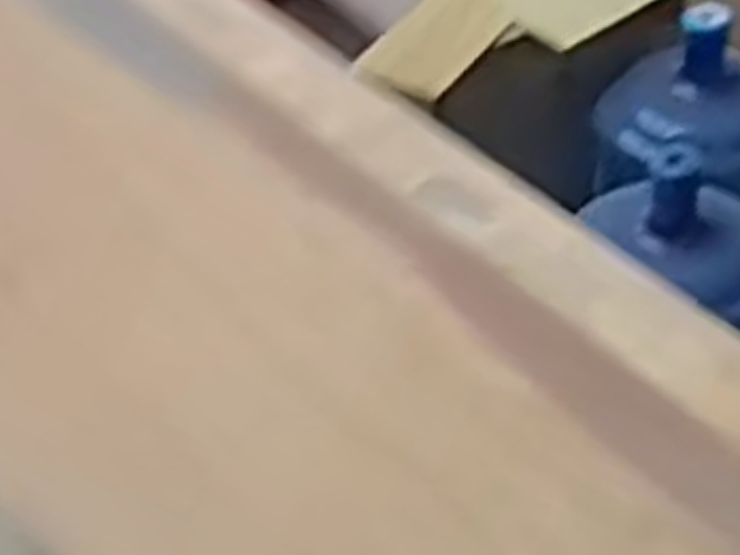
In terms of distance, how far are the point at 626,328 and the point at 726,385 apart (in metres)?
0.068

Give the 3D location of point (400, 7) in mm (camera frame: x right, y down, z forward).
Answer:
(42, -345, 1849)

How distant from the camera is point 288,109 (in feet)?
3.327

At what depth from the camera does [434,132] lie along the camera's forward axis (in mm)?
1012

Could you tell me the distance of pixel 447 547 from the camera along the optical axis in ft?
3.596

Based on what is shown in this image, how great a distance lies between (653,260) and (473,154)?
0.608m

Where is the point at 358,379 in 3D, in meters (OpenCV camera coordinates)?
(-0.007, 0.077, 1.083)

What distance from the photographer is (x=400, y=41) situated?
174.5cm

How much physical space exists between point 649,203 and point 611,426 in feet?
2.310

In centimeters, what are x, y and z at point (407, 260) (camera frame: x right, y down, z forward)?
(2.6, -1.1, 94.9)

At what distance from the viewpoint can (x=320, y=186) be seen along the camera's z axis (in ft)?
3.265

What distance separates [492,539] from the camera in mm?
1041

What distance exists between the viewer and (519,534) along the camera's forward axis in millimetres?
1019

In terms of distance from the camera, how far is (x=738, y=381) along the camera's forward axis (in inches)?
32.40

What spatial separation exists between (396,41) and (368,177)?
828mm

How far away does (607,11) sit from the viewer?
5.688ft

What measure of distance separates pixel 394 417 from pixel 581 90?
2.626ft
